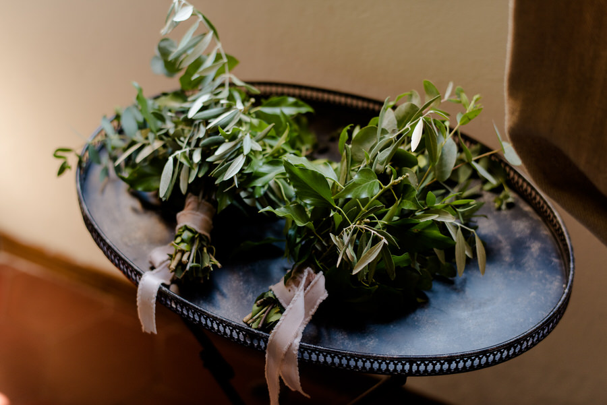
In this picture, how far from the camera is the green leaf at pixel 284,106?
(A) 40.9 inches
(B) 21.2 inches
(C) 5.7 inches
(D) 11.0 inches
A
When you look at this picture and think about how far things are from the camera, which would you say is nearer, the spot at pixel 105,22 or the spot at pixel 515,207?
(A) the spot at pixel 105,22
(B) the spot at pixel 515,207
B
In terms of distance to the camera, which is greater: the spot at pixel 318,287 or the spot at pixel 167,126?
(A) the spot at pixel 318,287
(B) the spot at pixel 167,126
B
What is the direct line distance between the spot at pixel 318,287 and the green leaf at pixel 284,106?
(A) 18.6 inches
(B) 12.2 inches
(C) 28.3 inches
B
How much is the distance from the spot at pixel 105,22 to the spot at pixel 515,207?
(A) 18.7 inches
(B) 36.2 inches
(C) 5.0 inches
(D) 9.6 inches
B
